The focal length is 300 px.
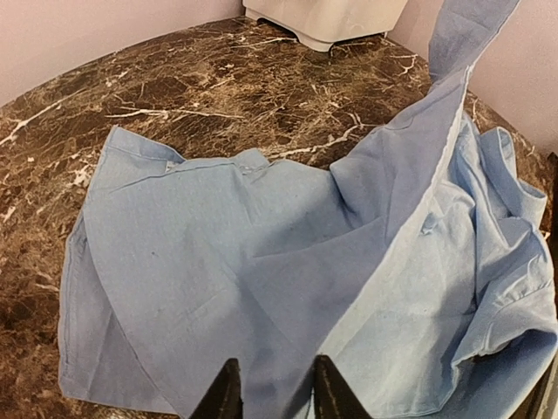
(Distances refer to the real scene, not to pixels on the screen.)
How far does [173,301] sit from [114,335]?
55 mm

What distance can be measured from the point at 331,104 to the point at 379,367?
324 millimetres

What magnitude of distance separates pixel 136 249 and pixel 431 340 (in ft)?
0.81

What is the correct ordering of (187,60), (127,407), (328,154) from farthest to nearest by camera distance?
(187,60) → (328,154) → (127,407)

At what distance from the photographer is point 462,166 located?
291mm

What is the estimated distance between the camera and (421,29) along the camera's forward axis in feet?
1.96

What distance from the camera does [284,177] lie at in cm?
26.4

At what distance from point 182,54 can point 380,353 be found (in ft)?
1.53

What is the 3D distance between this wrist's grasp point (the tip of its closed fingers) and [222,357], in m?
0.10

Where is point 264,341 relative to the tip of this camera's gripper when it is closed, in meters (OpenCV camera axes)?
(-0.007, 0.033, 0.094)

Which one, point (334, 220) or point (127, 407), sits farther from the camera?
point (334, 220)

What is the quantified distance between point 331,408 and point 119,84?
1.405 feet

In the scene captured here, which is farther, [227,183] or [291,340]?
[227,183]

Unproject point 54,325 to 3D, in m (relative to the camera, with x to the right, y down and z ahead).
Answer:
(-0.171, 0.090, 0.180)

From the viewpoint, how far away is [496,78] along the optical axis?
522 mm

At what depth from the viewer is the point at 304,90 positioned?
39.3 centimetres

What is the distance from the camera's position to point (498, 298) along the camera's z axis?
0.612 feet

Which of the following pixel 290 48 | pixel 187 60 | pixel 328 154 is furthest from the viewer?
pixel 290 48

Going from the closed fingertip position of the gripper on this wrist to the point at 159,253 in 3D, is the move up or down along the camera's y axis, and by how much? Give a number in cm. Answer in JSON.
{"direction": "up", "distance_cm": 2.2}

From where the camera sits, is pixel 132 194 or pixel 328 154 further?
pixel 328 154

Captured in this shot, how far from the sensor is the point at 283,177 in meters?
0.26

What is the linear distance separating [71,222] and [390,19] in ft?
2.25

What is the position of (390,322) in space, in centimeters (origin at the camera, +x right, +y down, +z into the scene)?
(9.7, 9.1, 21.9)

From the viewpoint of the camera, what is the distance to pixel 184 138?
1.008ft

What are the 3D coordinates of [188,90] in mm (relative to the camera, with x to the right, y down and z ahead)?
(-107, -156, 357)

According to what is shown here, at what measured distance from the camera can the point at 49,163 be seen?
10.33 inches

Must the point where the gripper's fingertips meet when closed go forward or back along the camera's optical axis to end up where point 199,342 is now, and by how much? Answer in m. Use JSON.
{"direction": "forward", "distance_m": 0.090}
